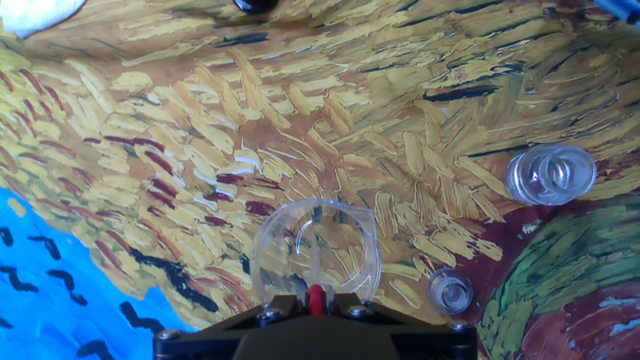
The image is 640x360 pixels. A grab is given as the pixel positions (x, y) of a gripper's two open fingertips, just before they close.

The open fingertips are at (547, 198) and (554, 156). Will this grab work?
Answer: No

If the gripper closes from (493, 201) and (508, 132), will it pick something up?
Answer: No

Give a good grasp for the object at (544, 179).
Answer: [[537, 133], [555, 219]]

